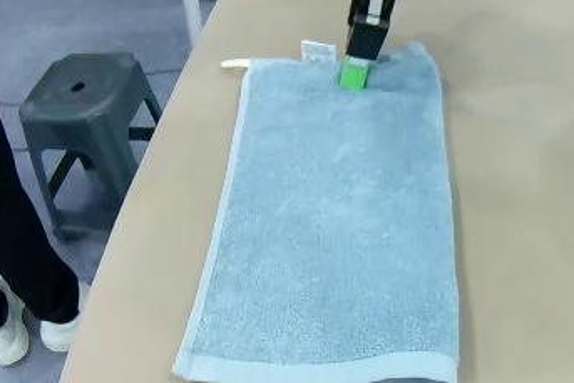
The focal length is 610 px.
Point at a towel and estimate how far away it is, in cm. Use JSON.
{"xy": [327, 298], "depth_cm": 41.1}
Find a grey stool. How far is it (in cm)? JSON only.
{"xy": [77, 114], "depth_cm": 120.9}
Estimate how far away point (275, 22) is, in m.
0.62
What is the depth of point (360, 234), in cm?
44.4
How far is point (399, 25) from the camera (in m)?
0.62
